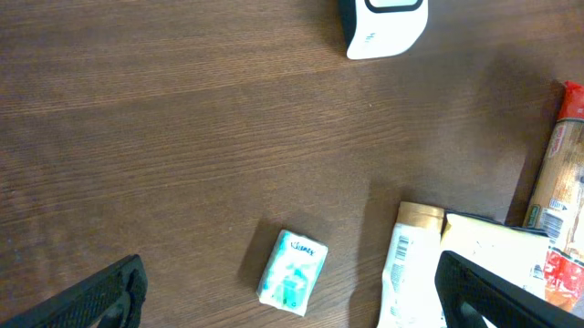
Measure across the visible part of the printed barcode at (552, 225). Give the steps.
Physical span ~ 3.8 cm
Endpoints: (552, 215), (552, 243)
Span in pixels = 243 - 215 = 28 px
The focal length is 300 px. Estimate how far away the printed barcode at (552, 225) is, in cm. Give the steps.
Depth = focal length * physical span / span in pixels = 300 * 3.8 / 28 = 40.7 cm
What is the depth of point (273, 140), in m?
0.351
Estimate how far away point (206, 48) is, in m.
0.351
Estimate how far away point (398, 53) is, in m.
0.387
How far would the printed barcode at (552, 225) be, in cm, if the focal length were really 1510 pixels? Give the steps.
Depth = focal length * physical span / span in pixels = 1510 * 3.8 / 28 = 204.9 cm
